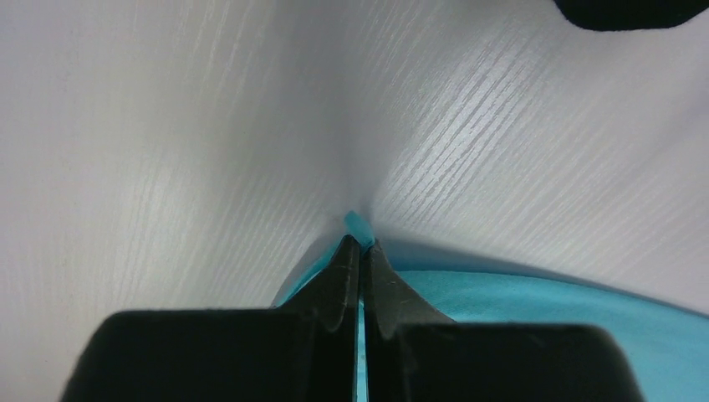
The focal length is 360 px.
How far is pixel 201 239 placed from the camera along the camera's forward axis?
16.1 centimetres

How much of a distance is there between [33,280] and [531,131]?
0.241 m

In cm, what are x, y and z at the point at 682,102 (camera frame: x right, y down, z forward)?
(10.9, -3.3, 12.0)

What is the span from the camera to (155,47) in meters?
0.113

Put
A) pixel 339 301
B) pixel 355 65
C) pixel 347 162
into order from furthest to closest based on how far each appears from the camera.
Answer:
pixel 347 162 → pixel 355 65 → pixel 339 301

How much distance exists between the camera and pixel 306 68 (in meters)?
0.116

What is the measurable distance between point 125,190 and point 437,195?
4.97 inches

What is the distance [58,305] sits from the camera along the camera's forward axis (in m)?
0.192

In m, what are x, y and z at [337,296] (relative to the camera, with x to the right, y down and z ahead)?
(-0.006, 0.023, 0.087)

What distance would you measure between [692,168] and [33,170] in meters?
0.255

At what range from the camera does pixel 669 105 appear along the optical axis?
12.1 cm

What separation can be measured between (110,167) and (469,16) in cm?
14.0

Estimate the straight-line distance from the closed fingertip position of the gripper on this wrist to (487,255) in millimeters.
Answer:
59

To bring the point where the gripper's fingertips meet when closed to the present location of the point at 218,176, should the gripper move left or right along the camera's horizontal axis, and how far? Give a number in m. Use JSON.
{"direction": "left", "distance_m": 0.055}

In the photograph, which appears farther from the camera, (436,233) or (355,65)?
(436,233)

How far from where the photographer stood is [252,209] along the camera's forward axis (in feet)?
0.493

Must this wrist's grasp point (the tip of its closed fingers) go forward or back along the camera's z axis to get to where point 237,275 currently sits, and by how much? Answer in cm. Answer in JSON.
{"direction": "forward", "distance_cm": 2.5}

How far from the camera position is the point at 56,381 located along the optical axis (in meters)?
0.242

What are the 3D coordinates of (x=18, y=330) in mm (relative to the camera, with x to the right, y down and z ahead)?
(-198, 75, 207)

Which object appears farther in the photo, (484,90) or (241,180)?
(241,180)

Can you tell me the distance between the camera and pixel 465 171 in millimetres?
138

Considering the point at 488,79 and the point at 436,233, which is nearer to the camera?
the point at 488,79

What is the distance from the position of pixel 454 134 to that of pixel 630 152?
0.066 metres

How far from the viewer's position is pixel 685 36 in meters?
0.109

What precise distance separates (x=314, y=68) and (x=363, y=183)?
4.7 centimetres

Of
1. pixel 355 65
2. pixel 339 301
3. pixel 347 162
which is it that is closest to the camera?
pixel 339 301

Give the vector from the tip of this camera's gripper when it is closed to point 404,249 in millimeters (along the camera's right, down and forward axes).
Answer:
(20, 3, 13)
